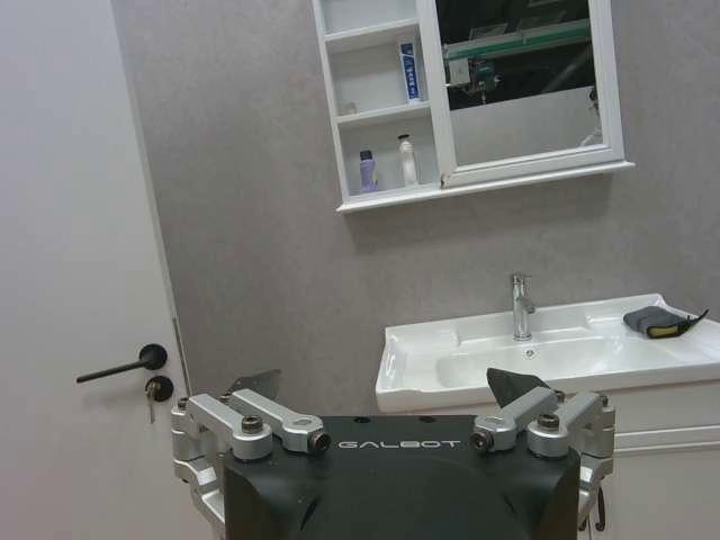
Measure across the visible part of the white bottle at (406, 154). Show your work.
Physical size ≈ 14.0 cm
Opposite edges: (404, 135), (411, 185)
Size in the image = √((411 − 404)² + (185 − 135)²) = 50 px
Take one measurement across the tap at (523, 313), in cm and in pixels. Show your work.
Physical size ≈ 19.3 cm
Opposite edges: (521, 273), (525, 339)
Size in the image = √((525 − 521)² + (339 − 273)²) = 66 px
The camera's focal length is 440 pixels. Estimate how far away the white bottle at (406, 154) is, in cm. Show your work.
Distance = focal length × physical size / size in the image = 440 × 14.0 / 50 = 123.2 cm
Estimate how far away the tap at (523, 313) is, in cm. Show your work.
Distance = focal length × physical size / size in the image = 440 × 19.3 / 66 = 128.7 cm
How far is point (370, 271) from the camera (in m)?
1.36
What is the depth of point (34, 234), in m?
0.84
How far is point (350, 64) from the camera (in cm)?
128.1
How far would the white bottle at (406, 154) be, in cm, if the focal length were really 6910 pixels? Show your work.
Distance = focal length × physical size / size in the image = 6910 × 14.0 / 50 = 1934.8 cm
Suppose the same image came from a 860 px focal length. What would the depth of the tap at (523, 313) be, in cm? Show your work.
Distance = focal length × physical size / size in the image = 860 × 19.3 / 66 = 251.5 cm
